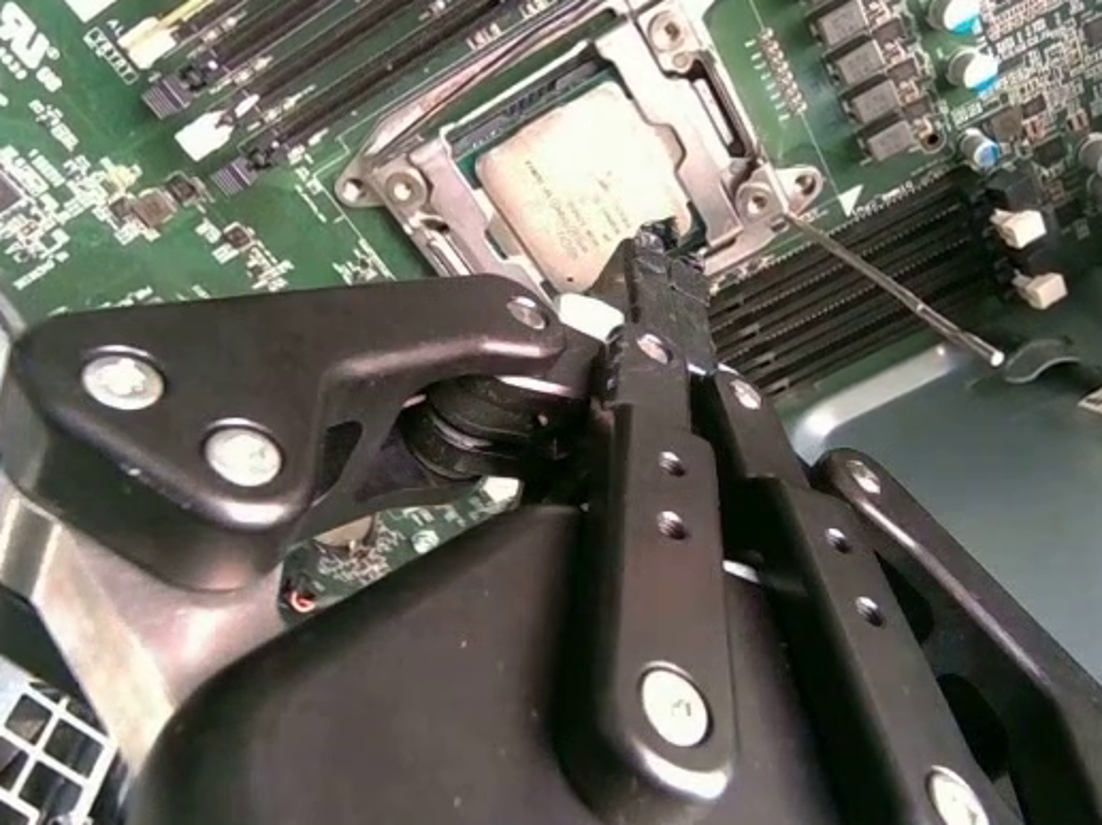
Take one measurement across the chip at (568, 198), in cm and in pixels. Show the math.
Real span ≈ 4.1 cm
Endpoints: (515, 232), (663, 139)
Apparent span = sqrt((663 - 515)^2 + (232 - 139)^2) = 175 px
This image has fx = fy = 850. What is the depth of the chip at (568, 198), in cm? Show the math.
Depth = focal length * real span / apparent span = 850 * 4.1 / 175 = 19.9 cm
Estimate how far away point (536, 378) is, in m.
0.113
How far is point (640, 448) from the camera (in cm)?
9.5
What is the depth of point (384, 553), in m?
0.262
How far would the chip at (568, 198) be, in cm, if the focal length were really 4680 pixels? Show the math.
Depth = focal length * real span / apparent span = 4680 * 4.1 / 175 = 109.6 cm
